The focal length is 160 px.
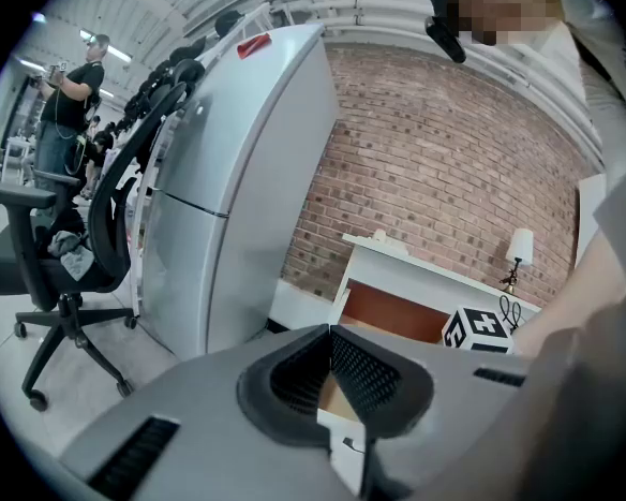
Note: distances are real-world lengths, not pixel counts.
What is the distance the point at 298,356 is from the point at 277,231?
709 millimetres

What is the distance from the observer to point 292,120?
50.6cm

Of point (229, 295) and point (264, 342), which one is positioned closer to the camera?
point (264, 342)

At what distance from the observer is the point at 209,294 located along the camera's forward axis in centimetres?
47.6

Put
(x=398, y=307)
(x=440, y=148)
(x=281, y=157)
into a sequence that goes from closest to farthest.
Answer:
(x=398, y=307) < (x=281, y=157) < (x=440, y=148)

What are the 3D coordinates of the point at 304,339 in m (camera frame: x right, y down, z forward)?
(-0.005, 0.048, 0.081)

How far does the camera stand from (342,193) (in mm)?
892

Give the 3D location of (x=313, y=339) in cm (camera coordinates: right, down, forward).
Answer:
(0.0, 4.8, 8.2)

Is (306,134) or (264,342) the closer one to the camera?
(264,342)

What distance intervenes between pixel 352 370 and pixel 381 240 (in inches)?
24.09

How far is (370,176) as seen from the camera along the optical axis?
838 mm

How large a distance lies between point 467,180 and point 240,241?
120.5 cm

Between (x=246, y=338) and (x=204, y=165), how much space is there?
83.8 cm

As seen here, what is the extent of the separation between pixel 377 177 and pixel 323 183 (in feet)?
1.055

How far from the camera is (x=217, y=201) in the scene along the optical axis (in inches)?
15.66

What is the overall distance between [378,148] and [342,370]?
1061 millimetres

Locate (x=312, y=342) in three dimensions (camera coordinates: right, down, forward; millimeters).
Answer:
(-1, 49, 80)

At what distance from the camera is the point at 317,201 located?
93.8cm

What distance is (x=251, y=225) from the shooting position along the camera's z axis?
22.18 inches

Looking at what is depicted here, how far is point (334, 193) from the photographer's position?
2.972 ft

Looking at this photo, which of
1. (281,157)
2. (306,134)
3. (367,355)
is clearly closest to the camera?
(367,355)

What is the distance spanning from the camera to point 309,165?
77.8cm

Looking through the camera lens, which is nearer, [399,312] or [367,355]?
[367,355]
